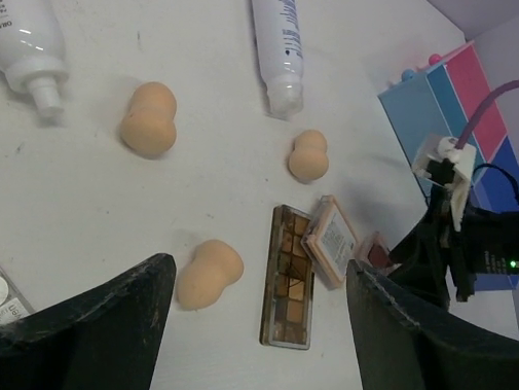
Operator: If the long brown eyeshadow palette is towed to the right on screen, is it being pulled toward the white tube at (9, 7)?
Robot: no
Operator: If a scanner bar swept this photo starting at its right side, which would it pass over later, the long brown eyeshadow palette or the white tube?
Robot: the white tube
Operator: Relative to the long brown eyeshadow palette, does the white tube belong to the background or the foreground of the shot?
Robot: the foreground
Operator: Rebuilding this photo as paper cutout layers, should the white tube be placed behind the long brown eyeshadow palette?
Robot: no
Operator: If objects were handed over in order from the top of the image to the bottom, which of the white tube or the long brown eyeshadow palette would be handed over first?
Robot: the white tube
